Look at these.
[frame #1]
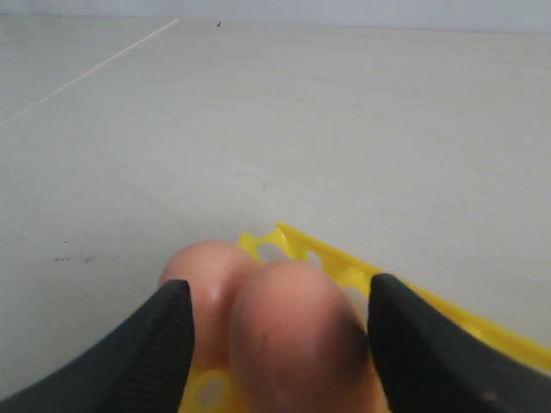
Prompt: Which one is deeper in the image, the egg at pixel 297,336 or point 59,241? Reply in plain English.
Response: My answer is point 59,241.

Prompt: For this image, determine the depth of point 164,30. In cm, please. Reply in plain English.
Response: Its depth is about 64.3 cm.

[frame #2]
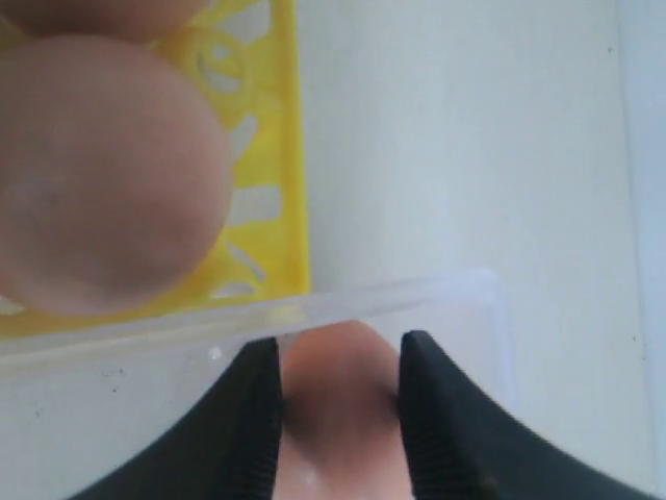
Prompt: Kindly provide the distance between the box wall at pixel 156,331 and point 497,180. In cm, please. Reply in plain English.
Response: It comes to 15.4 cm.

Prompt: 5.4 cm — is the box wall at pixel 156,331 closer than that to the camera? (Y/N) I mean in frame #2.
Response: N

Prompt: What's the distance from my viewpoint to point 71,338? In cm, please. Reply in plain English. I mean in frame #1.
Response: 24.3 cm or so.

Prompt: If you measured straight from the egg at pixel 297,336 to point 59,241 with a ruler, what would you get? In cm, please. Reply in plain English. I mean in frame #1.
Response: I get 27.0 cm.

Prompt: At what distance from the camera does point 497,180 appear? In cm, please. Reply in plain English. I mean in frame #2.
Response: Somewhere near 22.1 cm.

